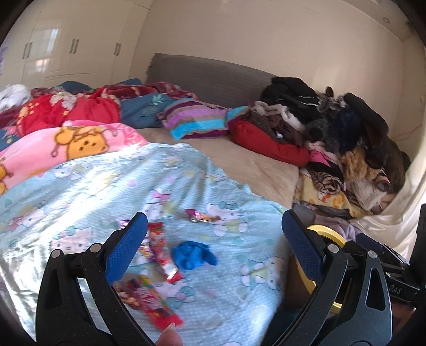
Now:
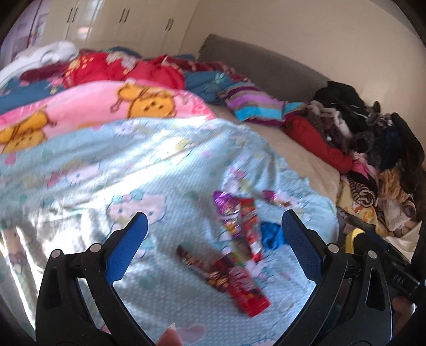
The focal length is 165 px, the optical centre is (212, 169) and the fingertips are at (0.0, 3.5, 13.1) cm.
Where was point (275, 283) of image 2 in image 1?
[195, 302]
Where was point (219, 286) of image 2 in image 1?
[132, 304]
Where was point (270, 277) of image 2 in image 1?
[190, 296]
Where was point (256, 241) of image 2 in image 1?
[169, 262]
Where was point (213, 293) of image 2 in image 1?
[131, 310]
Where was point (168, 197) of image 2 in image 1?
[93, 230]
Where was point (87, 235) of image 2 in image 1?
[39, 266]
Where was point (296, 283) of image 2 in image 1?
[224, 300]
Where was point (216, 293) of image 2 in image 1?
[133, 311]
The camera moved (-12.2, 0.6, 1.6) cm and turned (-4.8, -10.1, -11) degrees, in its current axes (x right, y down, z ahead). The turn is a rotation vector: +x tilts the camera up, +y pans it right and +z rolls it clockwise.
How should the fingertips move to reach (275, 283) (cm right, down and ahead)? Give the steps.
Same point in image 1: (195, 302)
Lens distortion: too large to triangulate
Depth ~ 19.3 cm
Right of the camera ~ 9.5 cm
Down from the camera ~ 17.3 cm
Offset = (right, down, depth) - fingertips = (9.5, 17.3, 19.3) - (0.0, 3.5, 13.1) = (9.5, 13.8, 6.2) cm
Would the fingertips close on that exact spot? no
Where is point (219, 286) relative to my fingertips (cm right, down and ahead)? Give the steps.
Same point in image 1: (132, 304)
Lens distortion: too large to triangulate
Depth ~ 16.3 cm
Right of the camera ~ 0.8 cm
Down from the camera ~ 14.3 cm
Offset = (right, down, depth) - fingertips = (0.8, 14.3, 16.3) - (0.0, 3.5, 13.1) = (0.8, 10.8, 3.2) cm
Would the fingertips close on that exact spot? no
